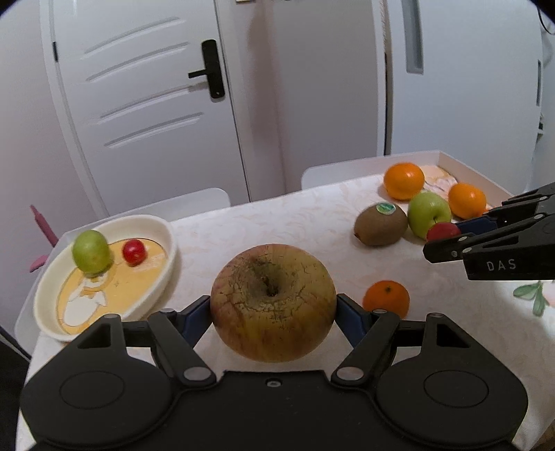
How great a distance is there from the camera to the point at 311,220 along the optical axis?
1.051 ft

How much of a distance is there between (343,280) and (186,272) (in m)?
0.165

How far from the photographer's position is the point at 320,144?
2.359ft

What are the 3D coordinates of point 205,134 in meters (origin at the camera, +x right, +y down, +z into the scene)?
(-0.316, -0.483, 1.089)

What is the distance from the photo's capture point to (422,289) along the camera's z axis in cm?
21.3

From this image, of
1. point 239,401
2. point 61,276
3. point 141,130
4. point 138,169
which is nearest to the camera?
point 239,401

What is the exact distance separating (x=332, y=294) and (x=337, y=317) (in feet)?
0.044

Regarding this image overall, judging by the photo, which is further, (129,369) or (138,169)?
(138,169)

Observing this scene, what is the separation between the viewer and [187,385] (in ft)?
0.181

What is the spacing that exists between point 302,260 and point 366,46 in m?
0.438

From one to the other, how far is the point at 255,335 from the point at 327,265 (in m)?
0.154

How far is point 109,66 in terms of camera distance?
76.6 cm

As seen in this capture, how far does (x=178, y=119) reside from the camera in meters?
1.016

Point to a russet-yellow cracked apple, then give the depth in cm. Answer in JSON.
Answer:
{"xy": [274, 302], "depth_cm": 12.1}

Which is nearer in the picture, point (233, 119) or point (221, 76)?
point (221, 76)

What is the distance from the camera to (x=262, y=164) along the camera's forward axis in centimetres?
125.2

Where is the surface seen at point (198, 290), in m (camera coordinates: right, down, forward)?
(-0.076, 0.050, 0.249)

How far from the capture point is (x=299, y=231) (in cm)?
30.4

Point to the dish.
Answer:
(158, 278)
